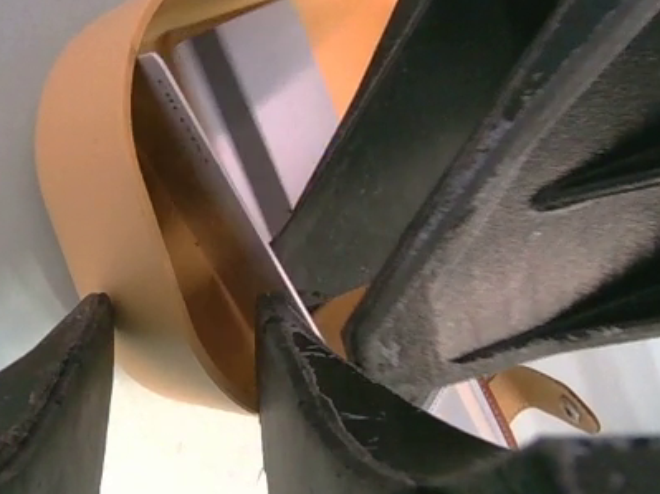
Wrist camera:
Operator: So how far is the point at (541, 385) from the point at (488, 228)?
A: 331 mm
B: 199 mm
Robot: B
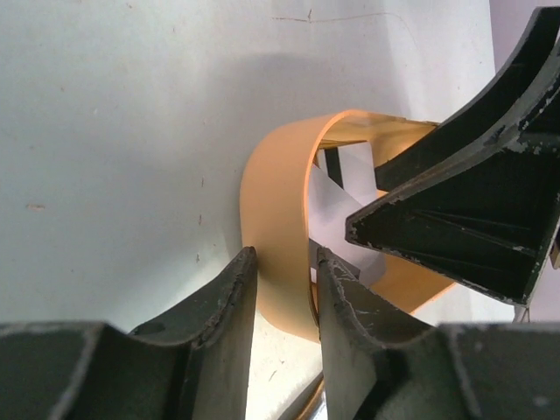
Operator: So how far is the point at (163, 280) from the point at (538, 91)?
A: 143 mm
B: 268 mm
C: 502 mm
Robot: A
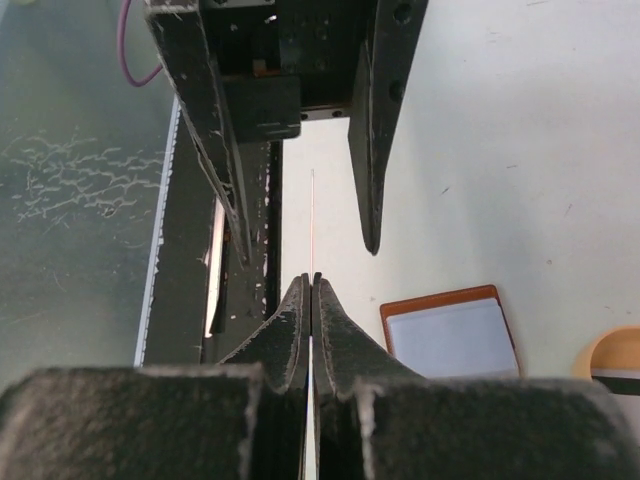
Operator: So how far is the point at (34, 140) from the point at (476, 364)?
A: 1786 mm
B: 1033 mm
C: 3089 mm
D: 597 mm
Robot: D
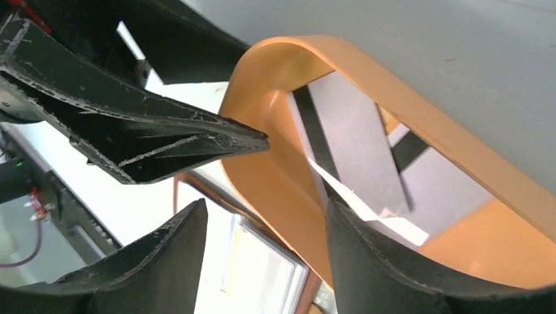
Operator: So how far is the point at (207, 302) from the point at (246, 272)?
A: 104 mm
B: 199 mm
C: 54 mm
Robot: A
